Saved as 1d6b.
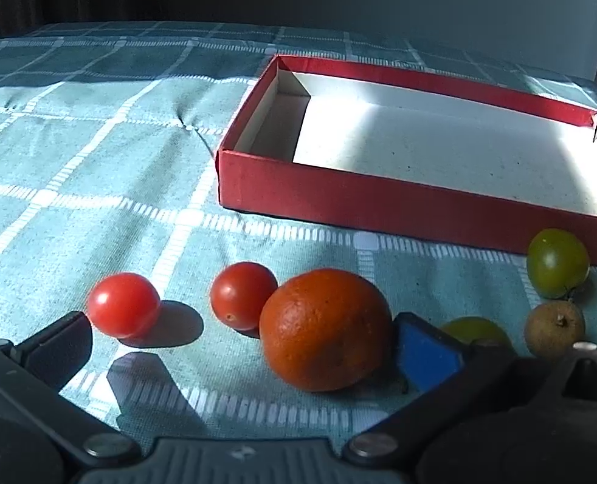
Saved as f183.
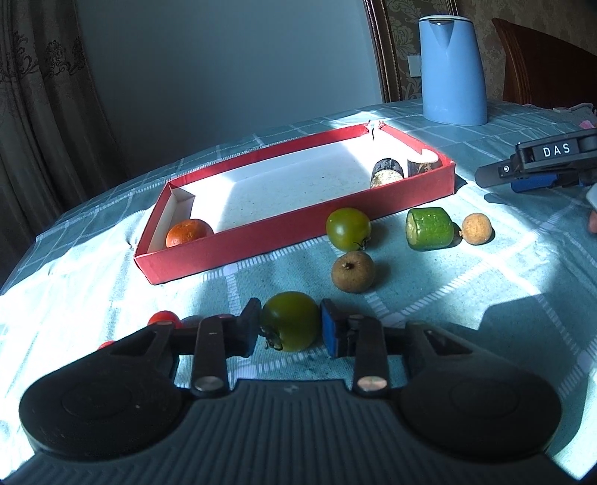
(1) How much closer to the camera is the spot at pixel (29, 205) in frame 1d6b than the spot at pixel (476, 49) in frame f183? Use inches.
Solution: 5.5in.
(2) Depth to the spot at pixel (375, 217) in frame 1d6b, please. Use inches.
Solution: 8.9in.
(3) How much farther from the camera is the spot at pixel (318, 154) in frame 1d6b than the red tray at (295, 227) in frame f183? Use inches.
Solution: 2.6in.
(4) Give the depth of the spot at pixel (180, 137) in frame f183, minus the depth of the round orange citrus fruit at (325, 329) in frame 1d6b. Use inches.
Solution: 38.9in.
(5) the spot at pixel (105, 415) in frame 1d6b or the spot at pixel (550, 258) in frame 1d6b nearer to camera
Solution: The spot at pixel (105, 415) in frame 1d6b.
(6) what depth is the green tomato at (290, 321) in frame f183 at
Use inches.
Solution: 5.2in.
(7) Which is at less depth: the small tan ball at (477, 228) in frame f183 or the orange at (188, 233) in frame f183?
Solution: The small tan ball.
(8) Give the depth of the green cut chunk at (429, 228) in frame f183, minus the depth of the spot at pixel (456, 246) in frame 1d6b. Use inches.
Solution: -2.0in.
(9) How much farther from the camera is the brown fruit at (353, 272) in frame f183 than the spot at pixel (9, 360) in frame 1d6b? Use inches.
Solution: 3.5in.
